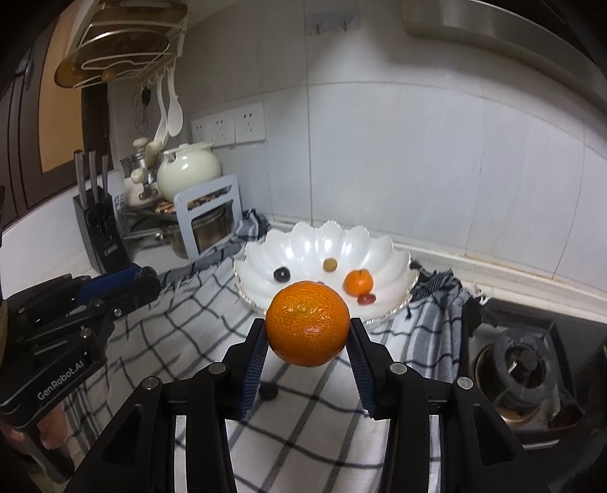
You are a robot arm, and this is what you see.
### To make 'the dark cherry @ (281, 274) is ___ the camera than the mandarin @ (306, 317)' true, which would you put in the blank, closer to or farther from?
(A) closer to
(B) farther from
B

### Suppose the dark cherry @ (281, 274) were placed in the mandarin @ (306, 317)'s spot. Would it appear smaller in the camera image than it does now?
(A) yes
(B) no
B

